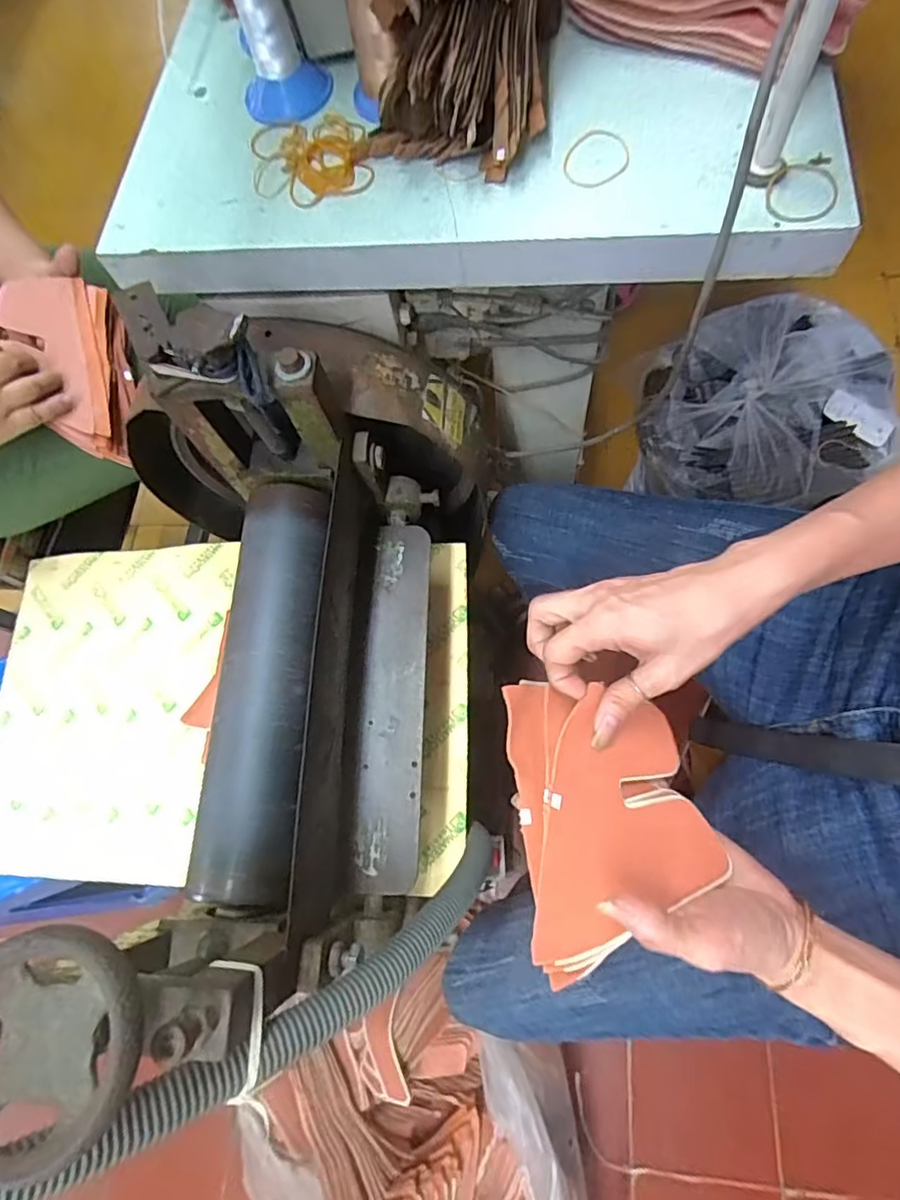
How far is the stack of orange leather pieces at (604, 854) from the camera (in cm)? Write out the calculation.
Opposite edges: (588, 684), (588, 975)
Physical span ≈ 16.7 cm
Span in pixels = 975 - 684 = 291 px
Focal length ≈ 580 px
Distance = focal length * physical span / span in pixels = 580 * 16.7 / 291 = 33.3 cm
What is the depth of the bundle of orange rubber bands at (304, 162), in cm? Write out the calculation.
Opposite edges: (255, 171), (374, 171)
Physical span ≈ 9.2 cm
Span in pixels = 374 - 255 = 119 px
Distance = focal length * physical span / span in pixels = 580 * 9.2 / 119 = 44.8 cm
